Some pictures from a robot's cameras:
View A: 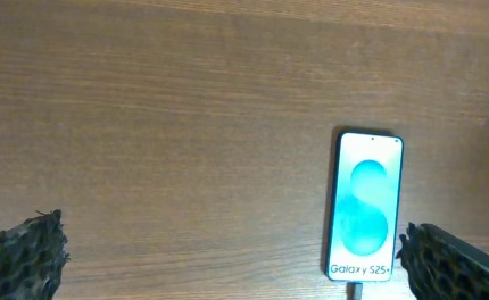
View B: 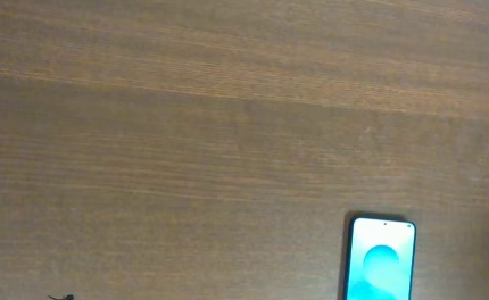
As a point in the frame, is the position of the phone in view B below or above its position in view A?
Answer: Below
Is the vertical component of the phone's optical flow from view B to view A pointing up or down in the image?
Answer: Up
